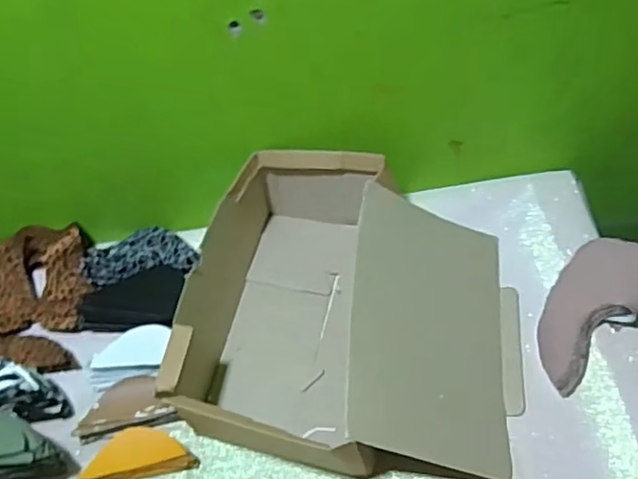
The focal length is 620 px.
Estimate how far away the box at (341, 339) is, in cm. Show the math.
Opposite edges: (158, 374), (524, 374)
Real span ~ 40.3 cm
Span in the image = 524 - 158 = 366 px
Distance = focal length * real span / span in the image = 620 * 40.3 / 366 = 68.3 cm
